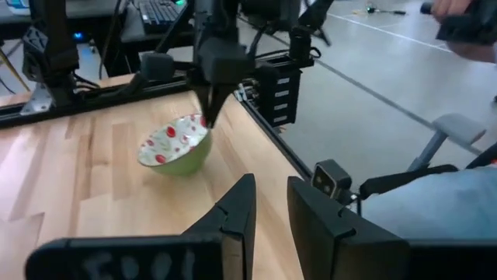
Horizontally, the bowl located at (x=182, y=134) is offset from the gripper to the left.
